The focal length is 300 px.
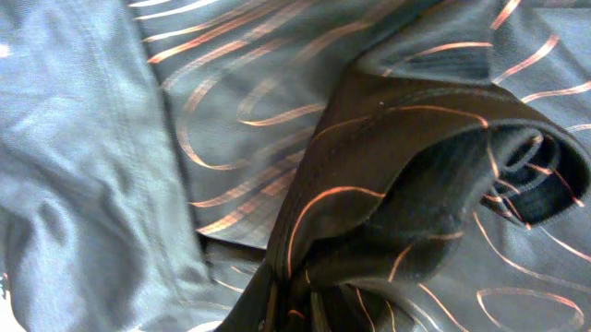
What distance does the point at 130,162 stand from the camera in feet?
0.423

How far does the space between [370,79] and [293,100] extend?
0.100ft

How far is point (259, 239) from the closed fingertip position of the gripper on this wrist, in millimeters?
42

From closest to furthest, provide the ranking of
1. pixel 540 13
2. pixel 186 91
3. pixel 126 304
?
1. pixel 540 13
2. pixel 186 91
3. pixel 126 304

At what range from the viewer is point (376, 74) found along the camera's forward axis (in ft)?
0.346

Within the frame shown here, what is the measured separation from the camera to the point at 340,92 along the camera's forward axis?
111 millimetres

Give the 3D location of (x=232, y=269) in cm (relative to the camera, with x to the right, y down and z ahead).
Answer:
(-2.8, 4.9, 13.9)

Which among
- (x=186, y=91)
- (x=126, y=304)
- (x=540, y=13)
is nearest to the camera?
(x=540, y=13)

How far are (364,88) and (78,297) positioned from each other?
0.527 feet

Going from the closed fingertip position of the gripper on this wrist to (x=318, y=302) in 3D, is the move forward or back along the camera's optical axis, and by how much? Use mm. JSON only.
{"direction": "back", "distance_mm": 30}

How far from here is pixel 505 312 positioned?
0.137 m

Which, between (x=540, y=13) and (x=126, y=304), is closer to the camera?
(x=540, y=13)

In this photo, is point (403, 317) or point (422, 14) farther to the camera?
point (403, 317)

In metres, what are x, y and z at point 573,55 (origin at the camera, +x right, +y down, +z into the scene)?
(0.093, -0.036, 0.098)

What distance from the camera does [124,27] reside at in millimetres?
114

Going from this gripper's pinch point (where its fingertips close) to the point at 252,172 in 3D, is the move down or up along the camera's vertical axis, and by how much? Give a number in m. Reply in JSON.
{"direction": "up", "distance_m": 0.031}

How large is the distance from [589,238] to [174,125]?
181 mm

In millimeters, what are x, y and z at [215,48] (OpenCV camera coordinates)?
(-29, -45, 114)

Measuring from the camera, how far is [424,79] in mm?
104

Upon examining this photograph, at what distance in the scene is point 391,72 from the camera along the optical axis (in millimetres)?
104

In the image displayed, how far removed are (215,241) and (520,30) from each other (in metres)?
0.142

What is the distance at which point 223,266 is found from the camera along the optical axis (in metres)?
0.140

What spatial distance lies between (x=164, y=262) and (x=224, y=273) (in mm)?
29

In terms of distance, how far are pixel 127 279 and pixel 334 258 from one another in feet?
0.373

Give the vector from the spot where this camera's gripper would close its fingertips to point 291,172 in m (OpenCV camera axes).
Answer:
(0.000, -0.031, 0.033)

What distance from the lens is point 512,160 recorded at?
4.15 inches
